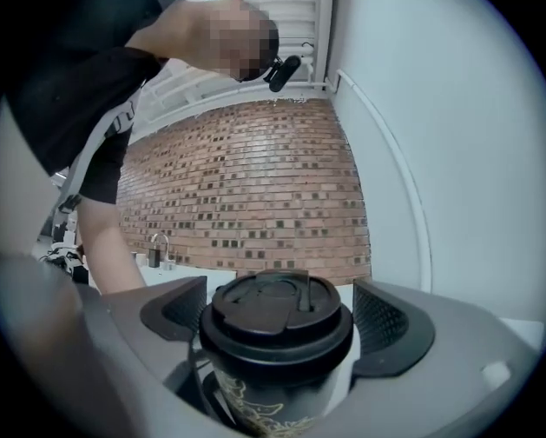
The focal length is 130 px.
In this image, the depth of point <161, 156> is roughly 43 in.
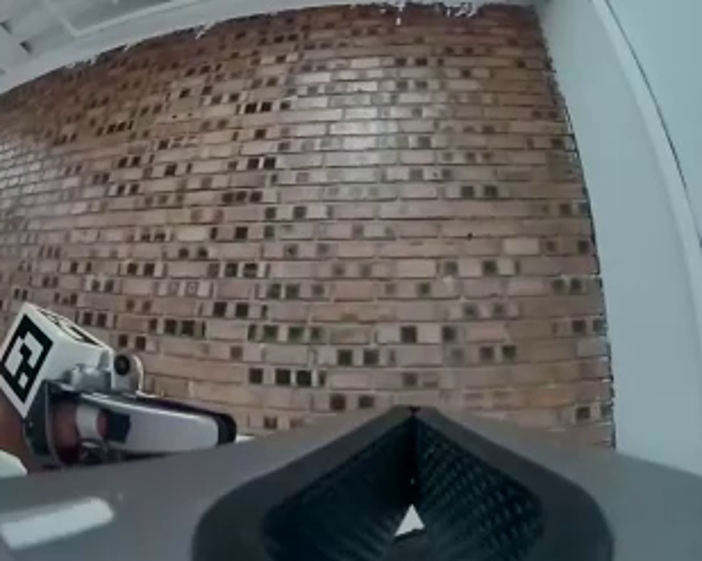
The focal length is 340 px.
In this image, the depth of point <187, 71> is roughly 51 in.
